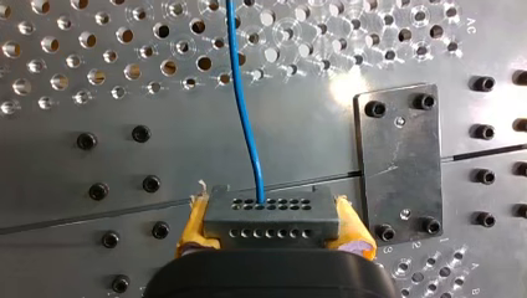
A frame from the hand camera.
[INFO] real length of the small bolted plate at (x=399, y=154): 9.9cm
[INFO] the small bolted plate at (x=399, y=154) est. width: 4.9cm
[INFO] the small bolted plate at (x=399, y=154) depth estimate: 23.5cm
